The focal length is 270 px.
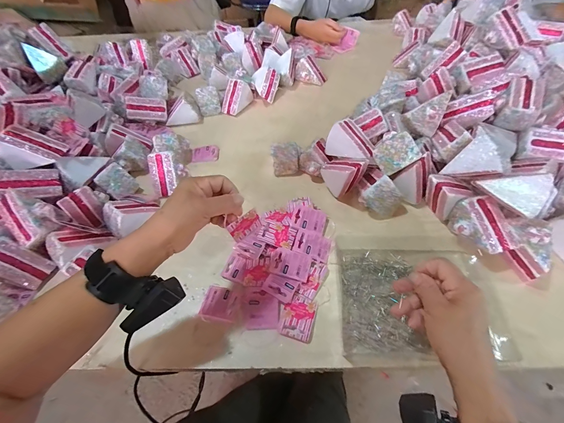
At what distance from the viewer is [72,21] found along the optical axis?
1.161m

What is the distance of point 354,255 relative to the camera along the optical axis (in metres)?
0.443

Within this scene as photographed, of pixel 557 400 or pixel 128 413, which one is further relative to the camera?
pixel 557 400

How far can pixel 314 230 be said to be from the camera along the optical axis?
465 millimetres

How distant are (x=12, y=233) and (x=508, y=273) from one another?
742 mm

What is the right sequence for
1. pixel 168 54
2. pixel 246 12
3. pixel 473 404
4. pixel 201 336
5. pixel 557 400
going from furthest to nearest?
pixel 246 12
pixel 557 400
pixel 168 54
pixel 201 336
pixel 473 404

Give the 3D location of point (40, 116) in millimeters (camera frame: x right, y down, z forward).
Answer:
(-385, -151, 436)

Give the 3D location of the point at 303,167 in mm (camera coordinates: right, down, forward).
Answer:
(43, -87, 545)

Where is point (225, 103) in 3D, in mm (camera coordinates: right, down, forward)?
(-138, -265, 675)

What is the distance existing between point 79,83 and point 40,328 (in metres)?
0.579

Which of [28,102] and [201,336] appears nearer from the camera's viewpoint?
[201,336]

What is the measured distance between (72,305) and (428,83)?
2.191 feet

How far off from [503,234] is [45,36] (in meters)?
0.954

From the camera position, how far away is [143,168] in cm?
53.7

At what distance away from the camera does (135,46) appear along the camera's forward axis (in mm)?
751

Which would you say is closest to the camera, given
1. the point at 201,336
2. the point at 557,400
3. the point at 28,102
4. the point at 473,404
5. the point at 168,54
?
the point at 473,404

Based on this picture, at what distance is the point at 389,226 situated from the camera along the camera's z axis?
48.4 cm

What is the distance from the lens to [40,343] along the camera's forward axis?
241 mm

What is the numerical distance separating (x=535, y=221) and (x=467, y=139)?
0.544 ft

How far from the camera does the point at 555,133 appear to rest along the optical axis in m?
0.493

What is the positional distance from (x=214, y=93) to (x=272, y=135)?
174 millimetres

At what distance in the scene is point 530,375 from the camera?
38.05 inches

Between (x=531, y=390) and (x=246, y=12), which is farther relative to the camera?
(x=246, y=12)
